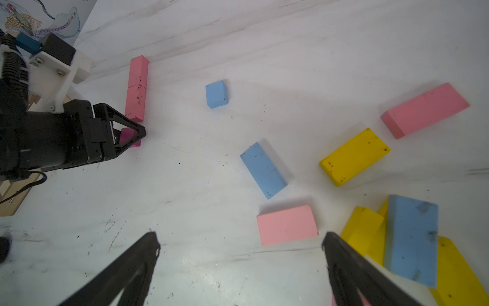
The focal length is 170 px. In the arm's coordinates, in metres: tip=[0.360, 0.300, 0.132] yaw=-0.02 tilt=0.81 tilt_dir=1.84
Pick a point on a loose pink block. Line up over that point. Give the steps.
Loose pink block: pixel (287, 225)
Going straight down, the gripper lands at: (266, 224)
Gap right in the image: about 0.023 m
Gap up in the image: about -0.001 m
Image right, in the arm's axes = (cos(yaw), sin(yaw)) = (cos(-0.02), sin(-0.02)) = (1.000, -0.020)
Image up, in the arm's axes = (-sin(yaw), cos(yaw)) = (0.020, 1.000)
Move = gap right * image right + gap up * image up = 0.023 * (1.000, -0.020) + (-0.001) * (0.020, 1.000) = (0.023, -0.001) m
Target = tip + move = (0.360, 0.300) + (0.023, -0.001) = (0.383, 0.299) m
Distance to move = sqrt(0.023^2 + (-0.001)^2) = 0.023 m
Lined up before moving (within 0.02 m)? 0.023 >= 0.02, so no
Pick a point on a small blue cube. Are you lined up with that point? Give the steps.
Small blue cube: pixel (216, 94)
Going straight down, the gripper lands at: (266, 224)
Gap right in the image: about -0.066 m
Gap up in the image: about 0.163 m
Image right, in the arm's axes = (cos(yaw), sin(yaw)) = (cos(-0.02), sin(-0.02)) = (1.000, -0.020)
Image up, in the arm's axes = (-sin(yaw), cos(yaw)) = (0.020, 1.000)
Move = gap right * image right + gap up * image up = -0.066 * (1.000, -0.020) + 0.163 * (0.020, 1.000) = (-0.063, 0.164) m
Target = tip + move = (0.360, 0.300) + (-0.063, 0.164) = (0.297, 0.464) m
Distance to move = sqrt((-0.063)^2 + 0.164^2) = 0.176 m
Lined up (within 0.02 m)? 0.176 >= 0.02, so no
